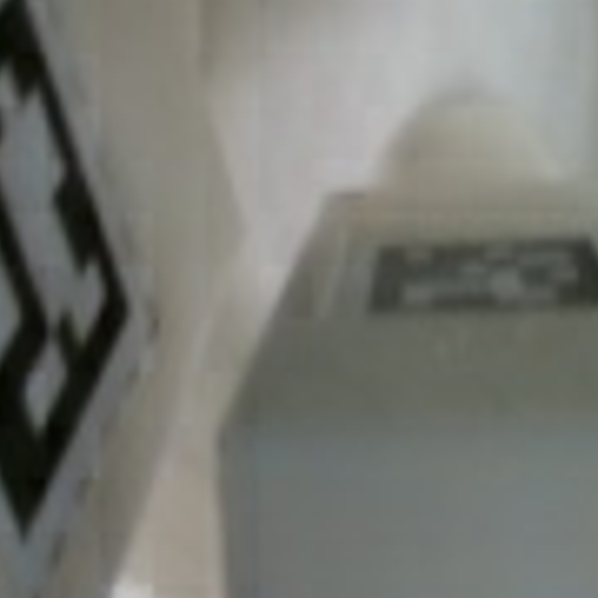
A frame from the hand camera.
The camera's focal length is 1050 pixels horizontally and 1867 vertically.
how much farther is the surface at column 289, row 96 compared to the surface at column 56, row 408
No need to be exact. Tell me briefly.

Approximately 2 inches.

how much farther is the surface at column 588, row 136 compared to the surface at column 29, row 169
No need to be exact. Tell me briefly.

Approximately 2 inches.

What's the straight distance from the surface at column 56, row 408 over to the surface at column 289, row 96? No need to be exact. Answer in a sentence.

That's roughly 2 inches.

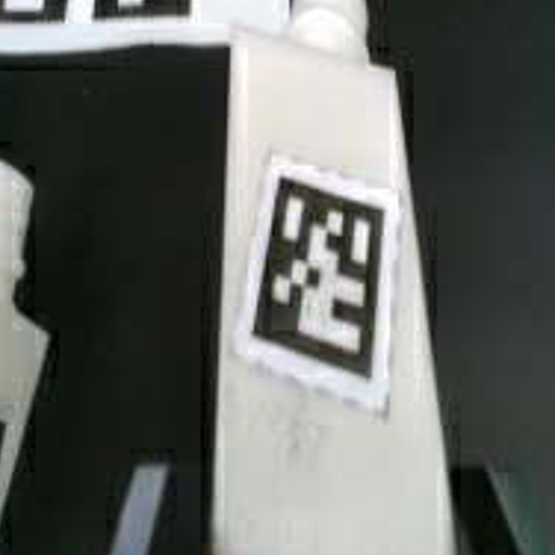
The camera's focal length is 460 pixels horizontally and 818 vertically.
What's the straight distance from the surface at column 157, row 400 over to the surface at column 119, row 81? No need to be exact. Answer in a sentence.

That's roughly 4 inches.

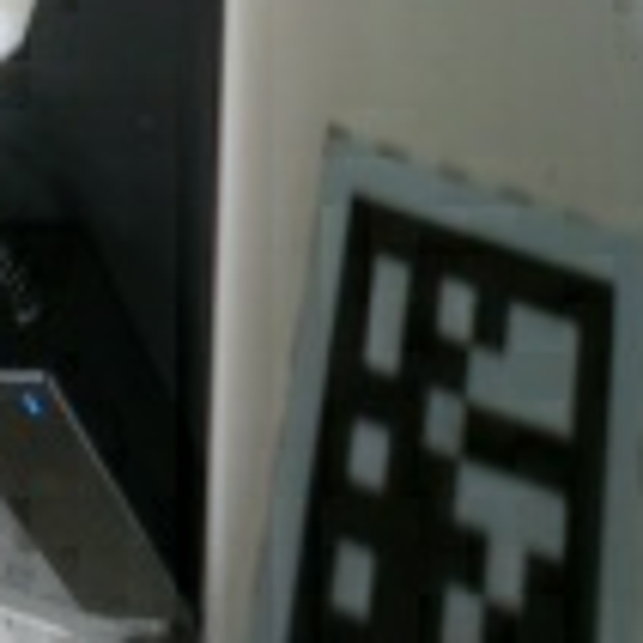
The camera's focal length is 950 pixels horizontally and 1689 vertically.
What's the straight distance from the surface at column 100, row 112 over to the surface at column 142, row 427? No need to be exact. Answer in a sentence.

That's roughly 3 inches.

